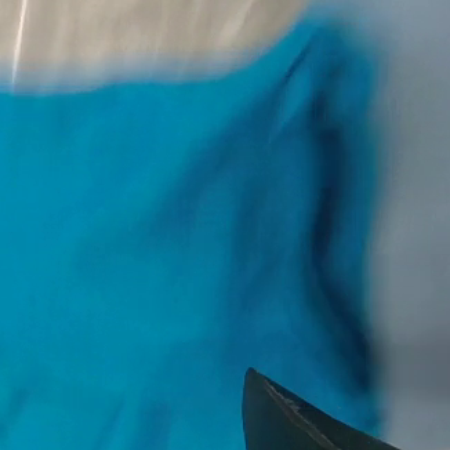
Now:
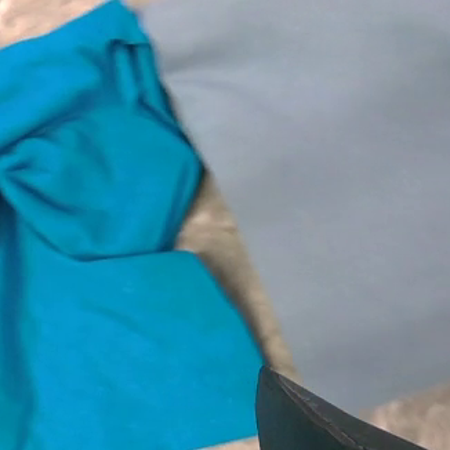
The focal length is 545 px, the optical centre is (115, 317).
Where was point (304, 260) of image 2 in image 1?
[430, 285]
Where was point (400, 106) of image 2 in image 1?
out of view
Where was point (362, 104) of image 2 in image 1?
out of view
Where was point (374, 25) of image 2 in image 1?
out of view
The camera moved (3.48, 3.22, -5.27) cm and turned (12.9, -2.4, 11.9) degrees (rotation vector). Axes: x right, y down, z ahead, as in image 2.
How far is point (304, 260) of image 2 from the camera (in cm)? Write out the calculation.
In image 1: (430, 285)
Lens distortion: small
With the camera's turn undone = (430, 285) rotated by (-12.9, 2.4, -11.9) degrees = (460, 340)
Parallax in x = 460 - 304 = 156 px
Pixels from centre = 460 - 115 = 345 px
Depth = (focal length · move right - pixels from centre · move ahead) / parallax = (545 · 3.48 - 345 · (-5.27)) / 156 = (1896.6 - (-1818.15)) / 156 = 3714.75 / 156 = 23.8 cm
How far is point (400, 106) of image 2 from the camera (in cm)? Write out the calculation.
In image 1: out of view, so can't triangulate
Estimated depth ≈ 23.4 cm
